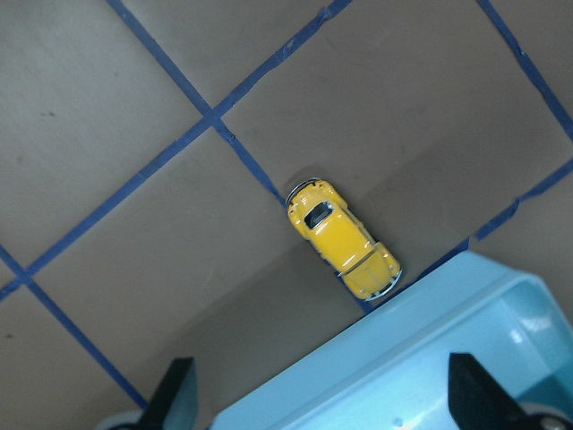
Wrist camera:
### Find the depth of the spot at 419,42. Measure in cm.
35.2 cm.

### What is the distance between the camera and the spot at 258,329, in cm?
40.7 cm.

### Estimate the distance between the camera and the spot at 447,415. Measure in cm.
41.5 cm.

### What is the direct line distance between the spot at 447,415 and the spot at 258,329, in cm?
20.8 cm.

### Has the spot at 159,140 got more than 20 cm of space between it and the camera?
Yes.

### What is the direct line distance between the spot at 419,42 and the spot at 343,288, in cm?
22.9 cm.

